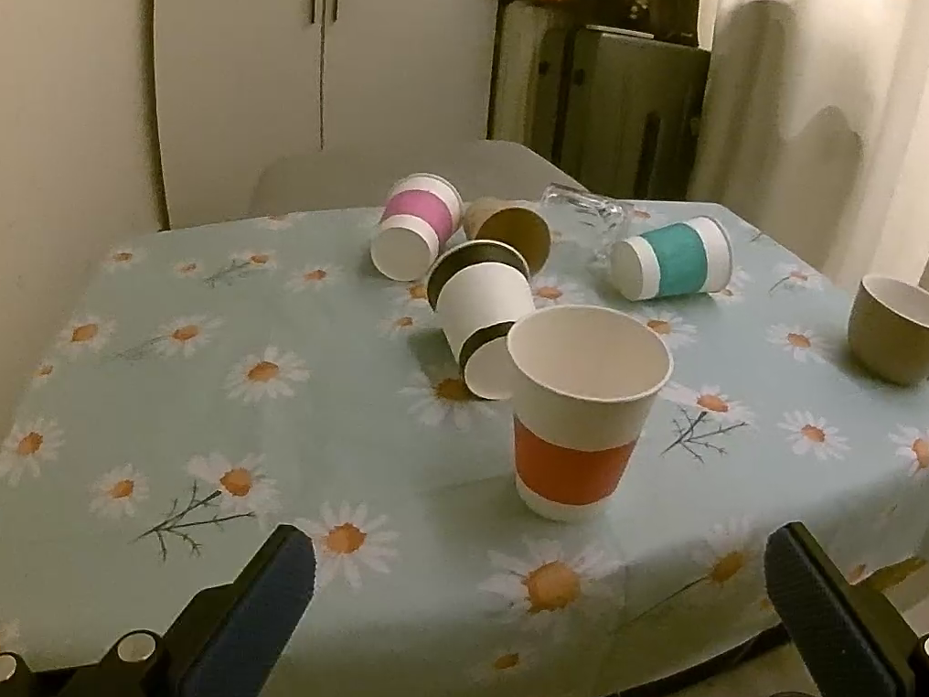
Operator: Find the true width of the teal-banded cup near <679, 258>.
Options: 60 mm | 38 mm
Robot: 60 mm
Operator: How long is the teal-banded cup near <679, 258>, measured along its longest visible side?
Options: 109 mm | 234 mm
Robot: 109 mm
